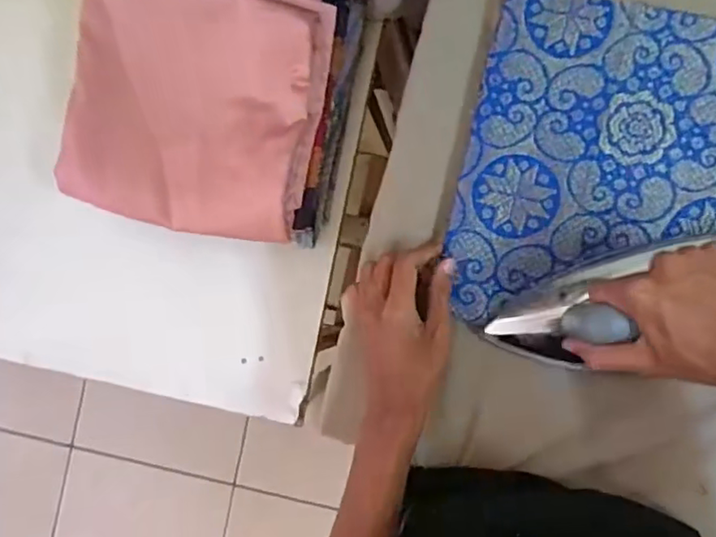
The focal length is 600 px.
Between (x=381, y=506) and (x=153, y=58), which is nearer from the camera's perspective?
(x=381, y=506)

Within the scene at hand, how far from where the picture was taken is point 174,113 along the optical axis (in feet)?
2.021

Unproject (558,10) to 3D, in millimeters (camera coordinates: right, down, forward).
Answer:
(164, -211, 492)

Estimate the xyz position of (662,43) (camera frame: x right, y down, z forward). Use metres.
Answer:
(0.248, -0.183, 0.486)

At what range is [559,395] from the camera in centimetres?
50.6

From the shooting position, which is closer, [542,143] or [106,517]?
[542,143]

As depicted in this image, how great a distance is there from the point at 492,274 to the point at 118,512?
4.268 ft

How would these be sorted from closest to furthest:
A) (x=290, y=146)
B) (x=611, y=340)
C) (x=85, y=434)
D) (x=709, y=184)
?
(x=611, y=340) → (x=709, y=184) → (x=290, y=146) → (x=85, y=434)

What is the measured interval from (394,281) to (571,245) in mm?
150

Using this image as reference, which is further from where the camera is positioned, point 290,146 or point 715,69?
point 290,146

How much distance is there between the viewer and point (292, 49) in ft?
1.897

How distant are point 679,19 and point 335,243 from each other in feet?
1.245

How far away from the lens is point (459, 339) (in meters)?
0.509

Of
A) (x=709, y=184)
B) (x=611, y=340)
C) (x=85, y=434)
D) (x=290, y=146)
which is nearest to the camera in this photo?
(x=611, y=340)

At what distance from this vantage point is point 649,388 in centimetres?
49.8

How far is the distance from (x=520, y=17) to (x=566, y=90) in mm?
70

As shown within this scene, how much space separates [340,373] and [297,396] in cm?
15.1

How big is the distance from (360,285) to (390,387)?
0.088 m

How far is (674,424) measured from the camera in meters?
0.493

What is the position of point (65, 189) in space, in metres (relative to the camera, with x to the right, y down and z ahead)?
(-0.298, -0.080, 0.633)

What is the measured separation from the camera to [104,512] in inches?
56.66

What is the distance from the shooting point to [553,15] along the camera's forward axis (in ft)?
1.616

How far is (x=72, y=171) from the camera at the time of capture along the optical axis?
628 millimetres
